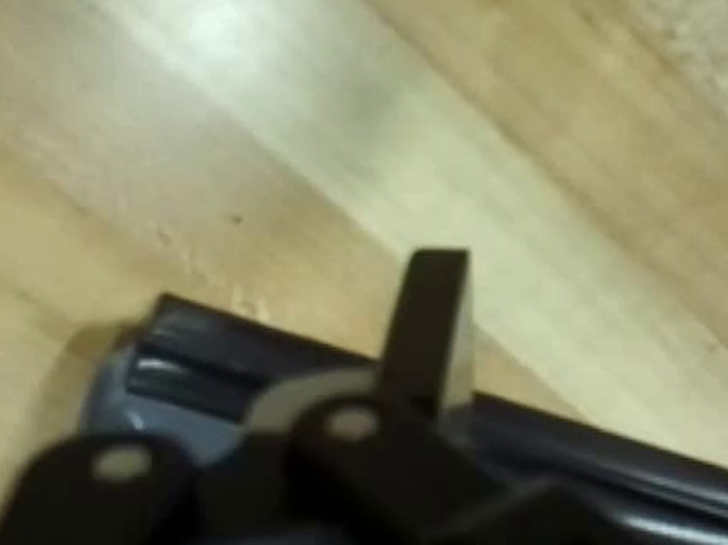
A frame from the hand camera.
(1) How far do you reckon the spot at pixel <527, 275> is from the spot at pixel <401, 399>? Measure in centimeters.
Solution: It comes to 6.8 cm.
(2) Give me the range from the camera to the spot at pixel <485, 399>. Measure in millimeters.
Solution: Close to 204 mm.
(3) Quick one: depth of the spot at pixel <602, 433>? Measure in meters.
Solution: Depth: 0.206 m.
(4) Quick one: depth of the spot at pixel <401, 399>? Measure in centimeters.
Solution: About 12.4 cm.
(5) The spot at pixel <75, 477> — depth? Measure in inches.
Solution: It's 4.3 in away.
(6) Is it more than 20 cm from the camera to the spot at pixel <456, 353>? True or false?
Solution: false
